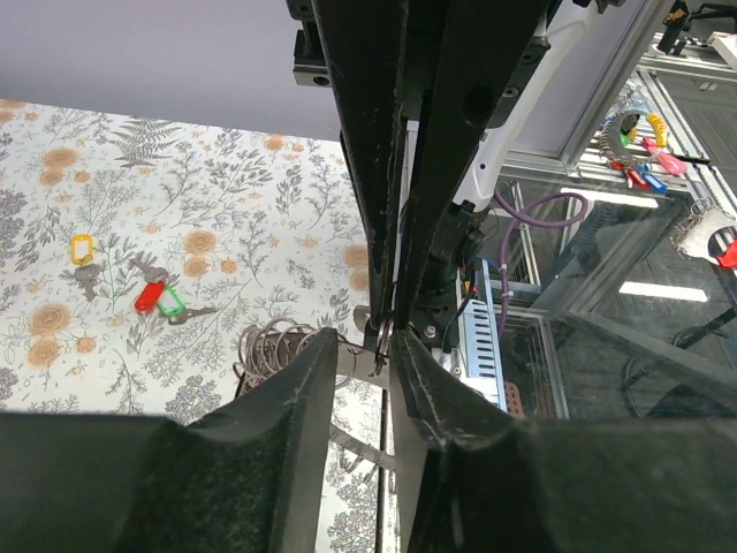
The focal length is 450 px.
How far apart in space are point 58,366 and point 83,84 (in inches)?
20.05

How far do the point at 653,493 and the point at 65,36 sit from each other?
2.888 ft

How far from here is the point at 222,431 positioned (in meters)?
0.067

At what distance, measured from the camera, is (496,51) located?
9.5cm

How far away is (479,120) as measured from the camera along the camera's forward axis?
10.9cm

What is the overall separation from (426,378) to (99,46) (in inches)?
31.77

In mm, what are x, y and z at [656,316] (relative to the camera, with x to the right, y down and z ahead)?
(377, 45, 586)

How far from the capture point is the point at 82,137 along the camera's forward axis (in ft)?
2.174

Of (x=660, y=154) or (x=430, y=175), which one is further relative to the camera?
(x=660, y=154)

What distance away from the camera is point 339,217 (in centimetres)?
62.5

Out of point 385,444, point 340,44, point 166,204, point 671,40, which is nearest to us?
point 340,44

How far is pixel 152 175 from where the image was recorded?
24.84 inches

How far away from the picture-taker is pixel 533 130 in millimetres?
745

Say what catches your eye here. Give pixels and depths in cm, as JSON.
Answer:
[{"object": "green key", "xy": [174, 302], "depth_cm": 50.9}, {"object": "yellow key", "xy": [81, 247], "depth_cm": 54.2}, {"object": "red key", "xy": [147, 297], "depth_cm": 50.4}]

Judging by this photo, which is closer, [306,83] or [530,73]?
[530,73]

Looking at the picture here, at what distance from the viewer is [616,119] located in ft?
2.748

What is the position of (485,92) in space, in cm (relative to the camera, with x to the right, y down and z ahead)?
(2.6, -4.4, 10.3)

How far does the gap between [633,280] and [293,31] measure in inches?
23.64
